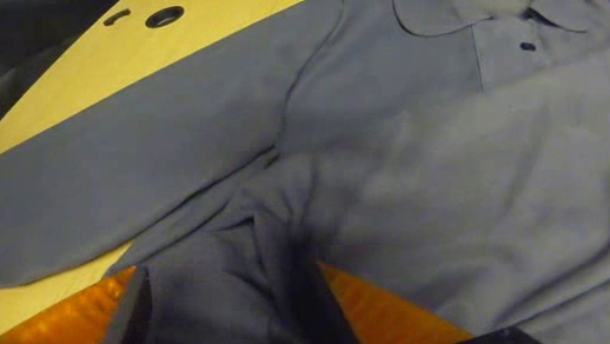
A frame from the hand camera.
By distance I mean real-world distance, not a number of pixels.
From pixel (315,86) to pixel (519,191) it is 16.6 cm.
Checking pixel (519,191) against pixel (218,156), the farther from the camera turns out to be pixel (218,156).
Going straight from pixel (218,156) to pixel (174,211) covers 4.9 cm.
